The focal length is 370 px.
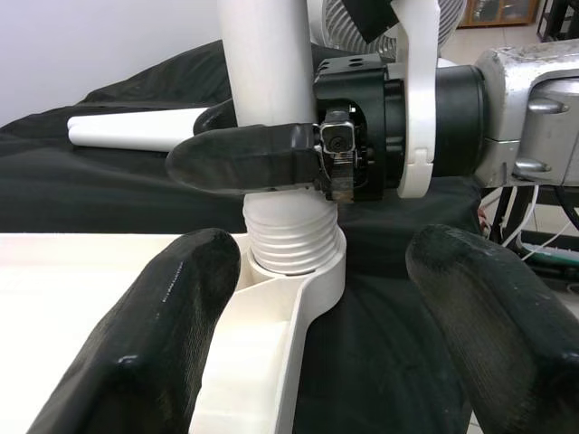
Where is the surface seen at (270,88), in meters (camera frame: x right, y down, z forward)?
(-0.009, -0.054, 0.152)

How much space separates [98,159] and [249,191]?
0.36m

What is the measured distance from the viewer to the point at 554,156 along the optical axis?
5.33 inches

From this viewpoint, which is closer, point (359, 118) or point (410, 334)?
point (359, 118)

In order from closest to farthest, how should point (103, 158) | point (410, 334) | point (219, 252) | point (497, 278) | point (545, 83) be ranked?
point (497, 278)
point (219, 252)
point (545, 83)
point (410, 334)
point (103, 158)

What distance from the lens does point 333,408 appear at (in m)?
0.19

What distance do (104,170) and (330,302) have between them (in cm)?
32.6

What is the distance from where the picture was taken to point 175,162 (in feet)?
0.52

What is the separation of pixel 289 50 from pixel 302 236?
0.10m

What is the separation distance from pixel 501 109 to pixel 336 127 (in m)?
0.06

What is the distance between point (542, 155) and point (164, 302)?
14.6 centimetres

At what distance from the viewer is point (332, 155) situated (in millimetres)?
142

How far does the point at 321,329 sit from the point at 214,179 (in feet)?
0.41

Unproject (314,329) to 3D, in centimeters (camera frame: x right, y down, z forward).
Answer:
(1.4, 7.2, 22.8)

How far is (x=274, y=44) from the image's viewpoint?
0.15m

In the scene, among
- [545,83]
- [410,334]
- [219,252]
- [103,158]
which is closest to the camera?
[219,252]

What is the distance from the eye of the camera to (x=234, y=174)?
150 mm

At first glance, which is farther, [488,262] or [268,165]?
[268,165]

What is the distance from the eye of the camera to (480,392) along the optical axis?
0.224 ft

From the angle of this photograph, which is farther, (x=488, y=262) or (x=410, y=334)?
(x=410, y=334)

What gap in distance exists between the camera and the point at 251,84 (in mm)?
153

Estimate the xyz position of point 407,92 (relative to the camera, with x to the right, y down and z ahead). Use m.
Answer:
(0.043, -0.046, 0.132)

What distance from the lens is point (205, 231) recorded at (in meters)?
0.09
